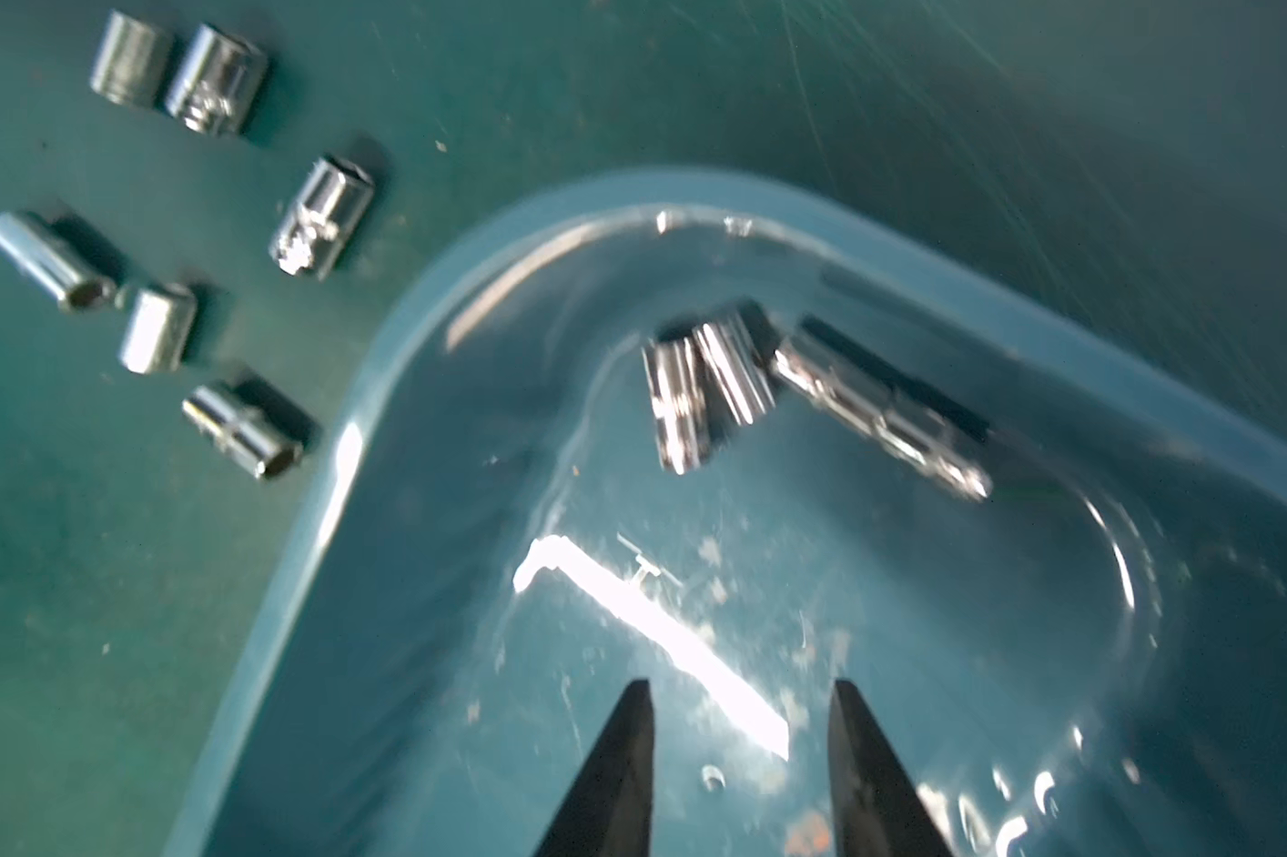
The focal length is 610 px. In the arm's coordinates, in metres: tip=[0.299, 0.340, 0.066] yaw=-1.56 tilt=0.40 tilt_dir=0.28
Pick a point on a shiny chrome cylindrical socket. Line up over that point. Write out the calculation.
Shiny chrome cylindrical socket: pixel (219, 75)
Spot straight below the gripper: (749, 603)
Offset right in the picture ≈ -0.124 m
Offset up in the picture ≈ 0.115 m
Picture right, in the arm's axes = (cos(yaw), sin(yaw)) = (cos(-1.56), sin(-1.56)) = (0.011, -1.000)
Picture up, in the arm's axes = (-sin(yaw), cos(yaw)) = (1.000, 0.011)
Move = offset right × picture right + offset up × picture up = -0.124 × (0.011, -1.000) + 0.115 × (1.000, 0.011) = (0.114, 0.125) m
Target = tip + move = (0.299, 0.340) + (0.114, 0.125) = (0.413, 0.465) m
Length of the move = √(0.114² + 0.125²) = 0.169 m
Already lined up (within 0.02 m)? 0.169 ≥ 0.02, so no
